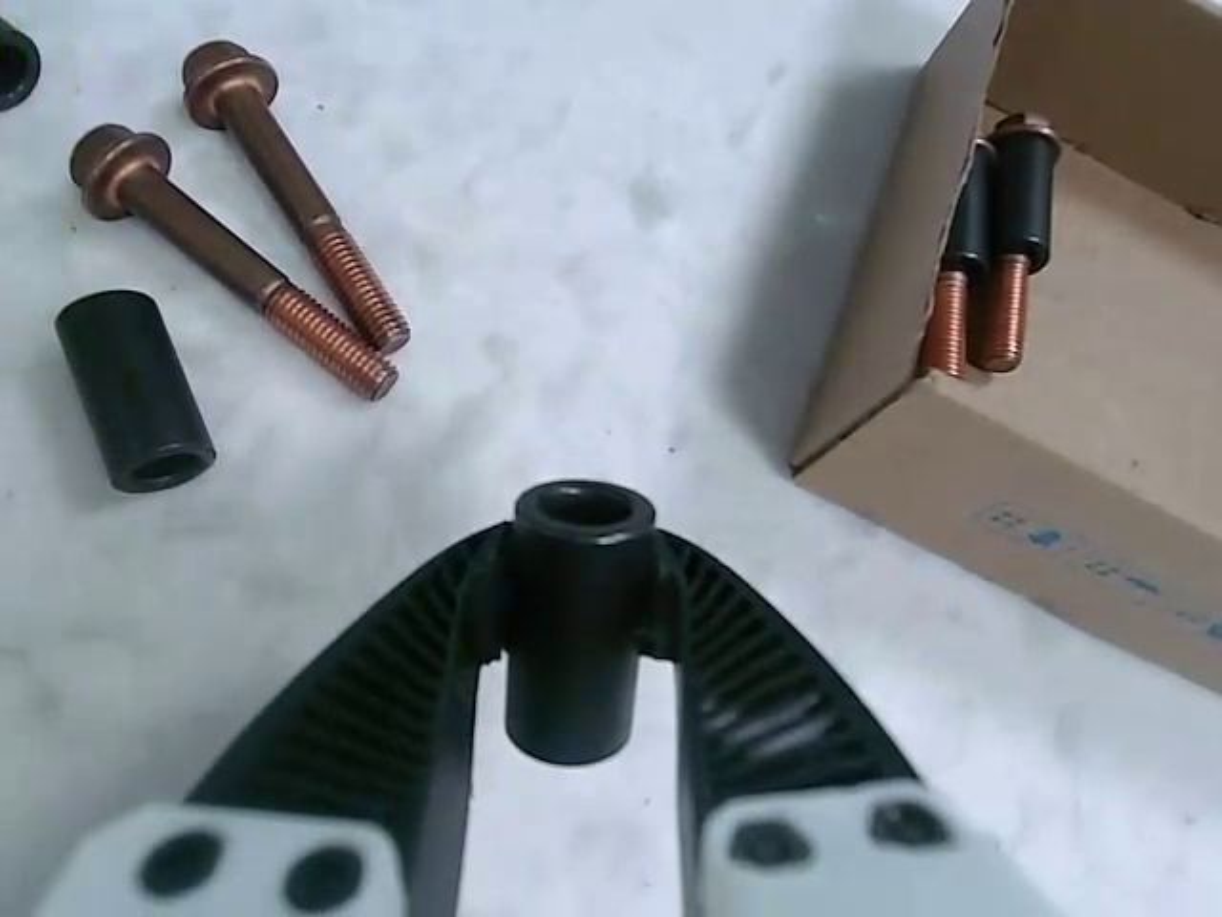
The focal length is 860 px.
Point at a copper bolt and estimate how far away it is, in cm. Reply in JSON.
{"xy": [121, 167], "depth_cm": 16.5}
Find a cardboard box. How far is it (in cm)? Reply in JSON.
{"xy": [1062, 476], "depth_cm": 13.8}
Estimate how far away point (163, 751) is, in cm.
14.0
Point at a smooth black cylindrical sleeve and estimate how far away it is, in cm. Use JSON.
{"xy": [138, 400], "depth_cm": 14.8}
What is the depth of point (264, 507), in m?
0.160
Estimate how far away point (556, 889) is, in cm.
14.0
